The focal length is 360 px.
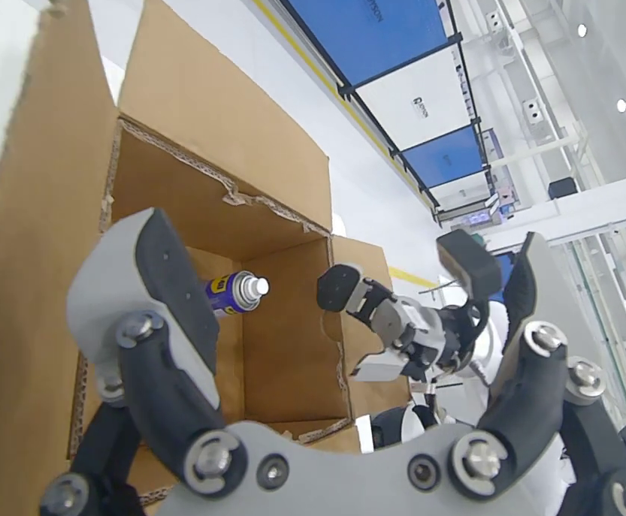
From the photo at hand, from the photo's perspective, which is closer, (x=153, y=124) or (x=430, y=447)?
(x=430, y=447)

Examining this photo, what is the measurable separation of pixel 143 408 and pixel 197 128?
273 millimetres

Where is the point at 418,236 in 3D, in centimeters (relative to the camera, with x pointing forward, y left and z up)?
(453.5, -136.1, 27.7)

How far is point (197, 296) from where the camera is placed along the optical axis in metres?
0.110

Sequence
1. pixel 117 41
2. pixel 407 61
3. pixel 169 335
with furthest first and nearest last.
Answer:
1. pixel 407 61
2. pixel 117 41
3. pixel 169 335

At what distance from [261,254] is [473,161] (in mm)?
4775

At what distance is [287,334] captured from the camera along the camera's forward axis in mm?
489

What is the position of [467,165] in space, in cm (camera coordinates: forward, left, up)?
(466.1, -211.7, 126.3)

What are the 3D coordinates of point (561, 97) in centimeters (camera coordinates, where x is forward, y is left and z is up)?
(637.3, -498.6, 321.1)

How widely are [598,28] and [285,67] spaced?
771.5 centimetres

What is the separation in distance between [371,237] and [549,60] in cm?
672.6

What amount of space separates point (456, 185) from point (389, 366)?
564.5 centimetres

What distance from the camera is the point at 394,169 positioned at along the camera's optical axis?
4228 mm

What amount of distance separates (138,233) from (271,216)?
321 millimetres

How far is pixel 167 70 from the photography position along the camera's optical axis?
281 mm

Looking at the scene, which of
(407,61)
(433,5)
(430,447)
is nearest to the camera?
(430,447)

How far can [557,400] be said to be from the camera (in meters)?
0.068

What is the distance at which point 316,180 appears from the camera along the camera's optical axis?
47.8 cm

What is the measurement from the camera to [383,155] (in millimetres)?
3959

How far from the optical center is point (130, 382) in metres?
0.079

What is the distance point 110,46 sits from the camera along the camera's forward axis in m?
1.176

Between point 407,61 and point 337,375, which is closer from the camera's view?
point 337,375

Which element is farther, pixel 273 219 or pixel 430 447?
pixel 273 219
